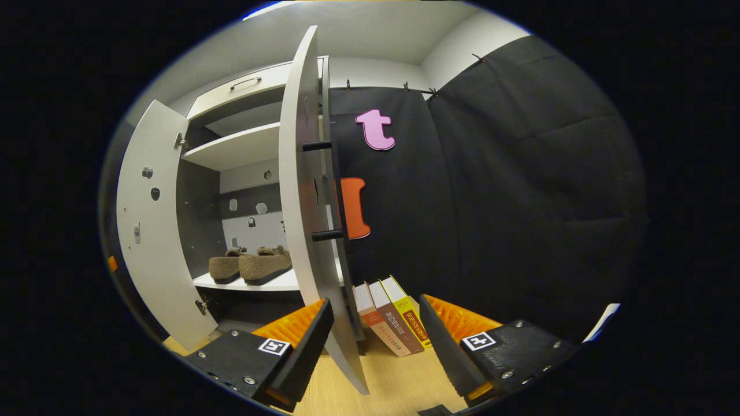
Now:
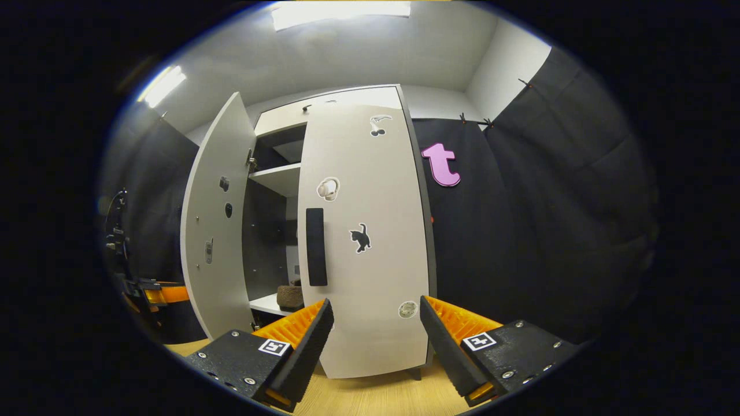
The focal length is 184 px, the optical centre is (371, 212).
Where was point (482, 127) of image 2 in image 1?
[426, 96]
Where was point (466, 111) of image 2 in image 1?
[412, 81]
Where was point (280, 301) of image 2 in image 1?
[213, 274]
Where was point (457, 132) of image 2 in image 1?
[397, 99]
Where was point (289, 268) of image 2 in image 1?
[227, 242]
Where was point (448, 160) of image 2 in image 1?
[384, 125]
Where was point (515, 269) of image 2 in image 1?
[455, 235]
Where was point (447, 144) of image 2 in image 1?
[384, 110]
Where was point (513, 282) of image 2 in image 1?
[454, 248]
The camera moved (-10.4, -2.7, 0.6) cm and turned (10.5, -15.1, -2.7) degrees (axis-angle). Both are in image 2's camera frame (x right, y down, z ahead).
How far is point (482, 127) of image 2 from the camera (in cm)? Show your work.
In image 1: (426, 96)
Lens distortion: too large to triangulate
Depth by eye ≈ 105.2 cm
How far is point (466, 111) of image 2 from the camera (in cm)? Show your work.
In image 1: (412, 81)
Lens distortion: too large to triangulate
Depth by eye ≈ 178.5 cm
